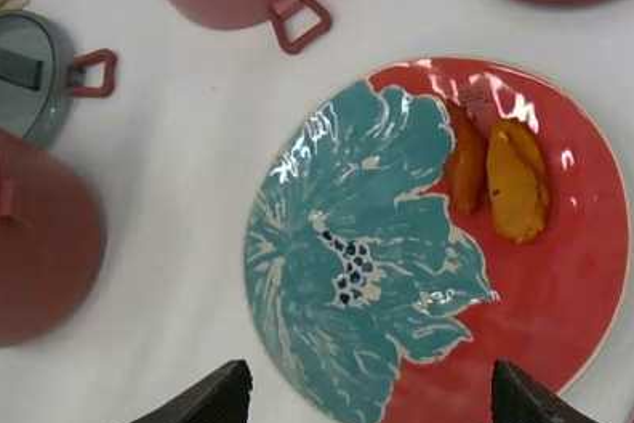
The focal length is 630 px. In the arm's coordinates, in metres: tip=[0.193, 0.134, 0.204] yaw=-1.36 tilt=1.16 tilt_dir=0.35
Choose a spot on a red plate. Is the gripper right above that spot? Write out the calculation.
Red plate: at (573, 295)
Where the gripper would land: (488, 416)
Offset right in the picture ≈ 0.048 m
Offset up in the picture ≈ 0.056 m
Picture right, in the arm's axes = (cos(yaw), sin(yaw)) = (cos(-1.36), sin(-1.36)) = (0.209, -0.978)
Picture up, in the arm's axes = (-sin(yaw), cos(yaw)) = (0.978, 0.209)
Move = offset right × picture right + offset up × picture up = 0.048 × (0.209, -0.978) + 0.056 × (0.978, 0.209) = (0.065, -0.035) m
Target = tip + move = (0.193, 0.134) + (0.065, -0.035) = (0.258, 0.099) m
Length of the move = √(0.065² + (-0.035)²) = 0.074 m
Lined up (within 0.02 m)? 0.074 ≥ 0.02, so no
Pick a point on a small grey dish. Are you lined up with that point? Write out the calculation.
Small grey dish: at (5, 63)
Where the gripper would land: (488, 416)
Offset right in the picture ≈ -0.334 m
Offset up in the picture ≈ 0.256 m
Picture right, in the arm's axes = (cos(yaw), sin(yaw)) = (cos(-1.36), sin(-1.36)) = (0.209, -0.978)
Picture up, in the arm's axes = (-sin(yaw), cos(yaw)) = (0.978, 0.209)
Move = offset right × picture right + offset up × picture up = -0.334 × (0.209, -0.978) + 0.256 × (0.978, 0.209) = (0.181, 0.380) m
Target = tip + move = (0.193, 0.134) + (0.181, 0.380) = (0.374, 0.514) m
Length of the move = √(0.181² + 0.380²) = 0.421 m
Lined up (within 0.02 m)? 0.421 ≥ 0.02, so no
